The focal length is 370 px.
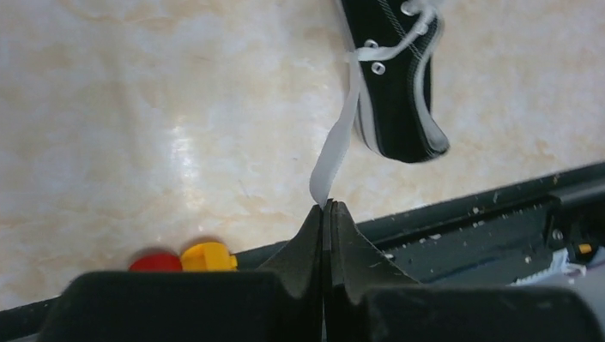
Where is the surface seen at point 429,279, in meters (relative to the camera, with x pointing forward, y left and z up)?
(0.427, -0.149, -0.128)

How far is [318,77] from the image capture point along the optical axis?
0.296 metres

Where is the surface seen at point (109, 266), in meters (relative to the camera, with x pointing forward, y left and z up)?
(0.294, 0.146, -0.072)

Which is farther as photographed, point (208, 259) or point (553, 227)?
point (553, 227)

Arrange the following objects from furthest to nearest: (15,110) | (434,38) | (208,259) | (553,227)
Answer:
(553,227), (208,259), (434,38), (15,110)

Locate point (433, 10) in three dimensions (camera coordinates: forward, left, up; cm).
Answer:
(25.5, -9.4, 11.5)

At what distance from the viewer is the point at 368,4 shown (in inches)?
10.02

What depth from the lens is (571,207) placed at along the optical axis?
18.70 inches

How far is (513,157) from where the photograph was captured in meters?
0.412

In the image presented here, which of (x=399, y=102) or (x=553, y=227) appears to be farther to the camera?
(x=553, y=227)

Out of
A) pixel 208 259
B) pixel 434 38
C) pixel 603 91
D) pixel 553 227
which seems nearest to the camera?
pixel 434 38

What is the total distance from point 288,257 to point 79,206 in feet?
0.770

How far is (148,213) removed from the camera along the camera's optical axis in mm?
289

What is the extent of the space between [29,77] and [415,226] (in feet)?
1.157

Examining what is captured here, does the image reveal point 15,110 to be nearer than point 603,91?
Yes

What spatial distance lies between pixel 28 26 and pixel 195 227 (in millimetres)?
171

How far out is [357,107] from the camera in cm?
30.2

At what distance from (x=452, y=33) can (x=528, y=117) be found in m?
0.153

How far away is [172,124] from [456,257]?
34.8 cm

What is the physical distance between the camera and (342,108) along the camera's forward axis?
1.025 ft

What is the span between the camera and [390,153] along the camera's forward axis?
30.2 cm

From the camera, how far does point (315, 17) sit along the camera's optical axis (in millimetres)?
278

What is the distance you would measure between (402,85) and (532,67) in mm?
195
